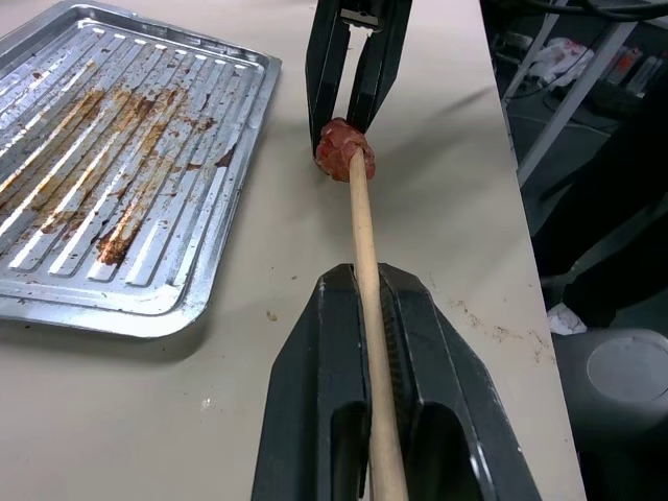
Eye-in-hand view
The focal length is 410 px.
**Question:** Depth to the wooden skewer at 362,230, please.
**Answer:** approximately 12.4cm

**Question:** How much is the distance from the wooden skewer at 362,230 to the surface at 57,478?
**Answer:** approximately 10.0cm

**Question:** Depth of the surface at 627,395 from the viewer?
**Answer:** approximately 29.8cm

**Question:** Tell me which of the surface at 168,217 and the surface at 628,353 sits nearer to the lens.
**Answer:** the surface at 168,217

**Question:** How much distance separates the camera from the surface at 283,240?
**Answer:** approximately 16.7cm

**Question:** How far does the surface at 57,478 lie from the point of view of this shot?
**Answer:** approximately 9.9cm

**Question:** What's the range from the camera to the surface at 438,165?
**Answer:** approximately 23.0cm

